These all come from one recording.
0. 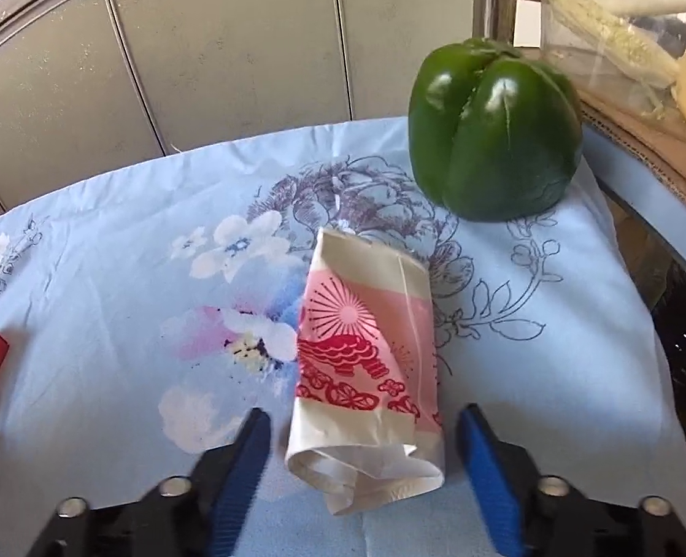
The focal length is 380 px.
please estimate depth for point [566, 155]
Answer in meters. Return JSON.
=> {"estimate_m": 0.142}
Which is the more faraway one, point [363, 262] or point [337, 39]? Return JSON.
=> {"estimate": "point [337, 39]"}
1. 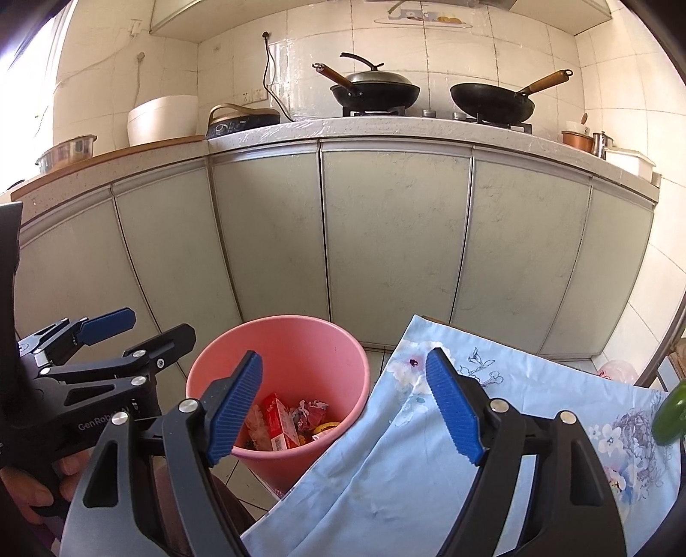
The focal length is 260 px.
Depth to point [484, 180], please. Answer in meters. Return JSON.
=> {"estimate_m": 0.568}
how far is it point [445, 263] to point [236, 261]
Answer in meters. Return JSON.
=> {"estimate_m": 0.695}
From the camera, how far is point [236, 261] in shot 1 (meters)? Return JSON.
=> {"estimate_m": 0.887}
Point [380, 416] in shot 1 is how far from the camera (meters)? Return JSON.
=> {"estimate_m": 0.238}
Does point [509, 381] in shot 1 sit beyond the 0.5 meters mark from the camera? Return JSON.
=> {"estimate": false}
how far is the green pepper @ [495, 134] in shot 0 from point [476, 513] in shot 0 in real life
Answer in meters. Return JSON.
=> {"estimate_m": 0.138}
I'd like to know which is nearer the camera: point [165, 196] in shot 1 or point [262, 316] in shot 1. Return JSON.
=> {"estimate": "point [165, 196] in shot 1"}
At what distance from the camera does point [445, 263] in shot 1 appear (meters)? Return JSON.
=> {"estimate_m": 0.708}
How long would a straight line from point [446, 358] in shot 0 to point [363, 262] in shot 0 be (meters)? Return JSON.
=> {"estimate_m": 0.048}
